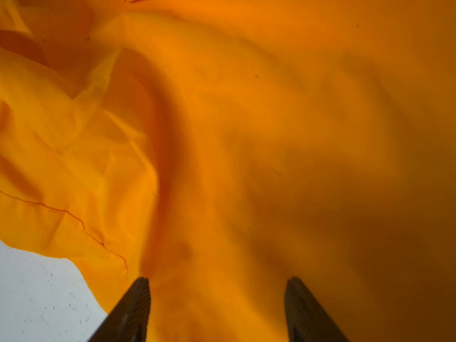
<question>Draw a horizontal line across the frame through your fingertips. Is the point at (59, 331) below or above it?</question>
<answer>Below.</answer>
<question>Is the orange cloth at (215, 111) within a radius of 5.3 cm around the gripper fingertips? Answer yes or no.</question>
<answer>No.</answer>
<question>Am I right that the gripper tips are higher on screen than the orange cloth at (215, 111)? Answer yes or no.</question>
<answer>No.</answer>
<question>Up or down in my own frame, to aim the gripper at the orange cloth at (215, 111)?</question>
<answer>Up.</answer>
